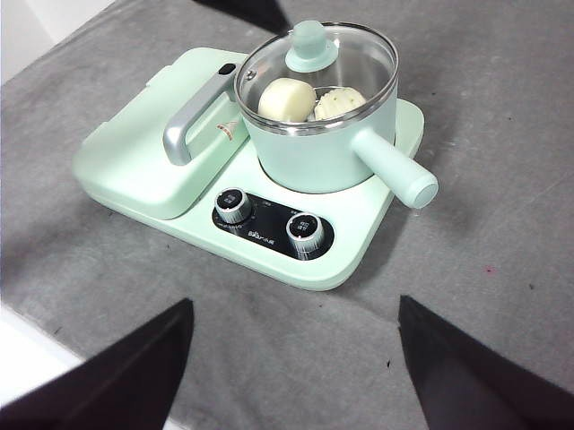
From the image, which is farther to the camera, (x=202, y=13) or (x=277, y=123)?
(x=202, y=13)

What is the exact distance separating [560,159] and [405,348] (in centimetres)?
43.9

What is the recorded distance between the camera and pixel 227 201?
0.40 metres

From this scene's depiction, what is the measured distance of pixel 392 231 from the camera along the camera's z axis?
1.419 feet

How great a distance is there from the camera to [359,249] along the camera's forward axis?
36.4 cm

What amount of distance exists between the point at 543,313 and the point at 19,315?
1.764 feet

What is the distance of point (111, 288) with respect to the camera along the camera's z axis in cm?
45.4

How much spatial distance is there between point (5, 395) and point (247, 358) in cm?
24.8

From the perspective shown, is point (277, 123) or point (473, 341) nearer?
point (473, 341)

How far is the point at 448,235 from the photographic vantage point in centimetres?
41.8

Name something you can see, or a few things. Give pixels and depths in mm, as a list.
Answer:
- steamer [314, 157]: 369 mm
- smooth bun [285, 99]: 405 mm
- ridged bun [341, 102]: 388 mm

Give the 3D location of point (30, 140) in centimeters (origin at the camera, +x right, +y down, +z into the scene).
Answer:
(-42.8, -12.0, 66.0)

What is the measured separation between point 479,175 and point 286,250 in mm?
243

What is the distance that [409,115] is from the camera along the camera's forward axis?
45.7cm

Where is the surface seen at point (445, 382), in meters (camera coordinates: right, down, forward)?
(0.034, 0.038, 0.090)

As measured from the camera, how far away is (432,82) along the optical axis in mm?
564

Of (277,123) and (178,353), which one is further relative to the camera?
(277,123)

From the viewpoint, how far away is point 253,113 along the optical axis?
0.36 metres
